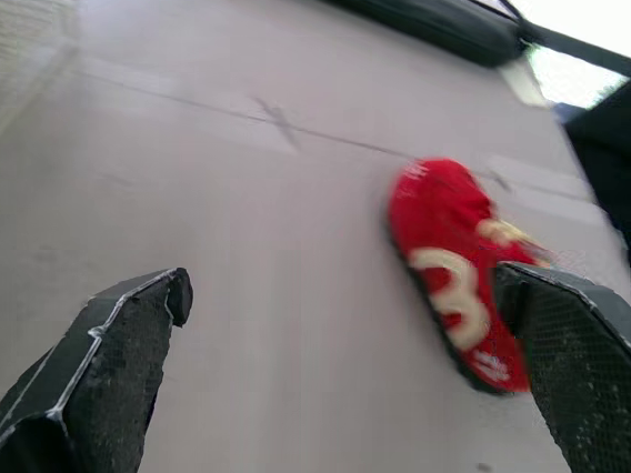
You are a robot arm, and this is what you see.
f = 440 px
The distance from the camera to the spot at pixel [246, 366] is 221 millimetres.
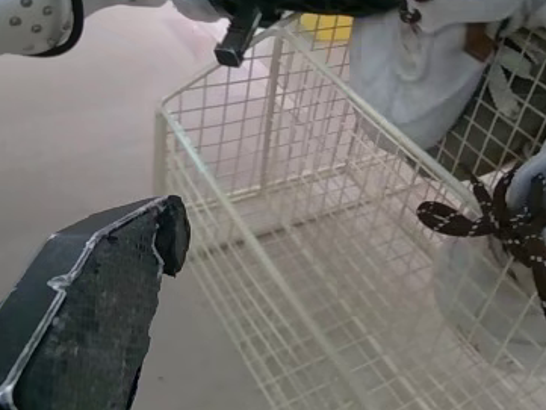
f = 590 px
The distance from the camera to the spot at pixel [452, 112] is 272 millimetres.
